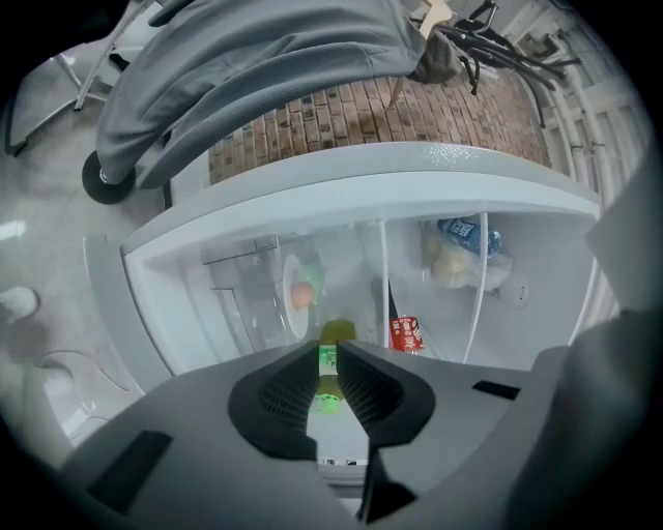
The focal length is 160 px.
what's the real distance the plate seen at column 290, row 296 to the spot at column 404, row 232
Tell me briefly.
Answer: Around 16.7 inches.
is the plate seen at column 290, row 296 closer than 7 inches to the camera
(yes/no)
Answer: No.
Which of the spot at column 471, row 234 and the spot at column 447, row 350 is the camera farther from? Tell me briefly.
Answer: The spot at column 447, row 350, by depth.
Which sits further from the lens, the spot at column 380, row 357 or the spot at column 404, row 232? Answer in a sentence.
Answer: That would be the spot at column 404, row 232.
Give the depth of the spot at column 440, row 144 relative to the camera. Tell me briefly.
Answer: Looks like 2.8 inches.
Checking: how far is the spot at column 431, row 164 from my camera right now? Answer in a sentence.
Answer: I'd estimate 3.0 inches.
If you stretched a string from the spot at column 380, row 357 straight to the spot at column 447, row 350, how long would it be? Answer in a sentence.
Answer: It's about 19.9 inches.
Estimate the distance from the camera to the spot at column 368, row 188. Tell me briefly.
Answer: About 3.3 inches.
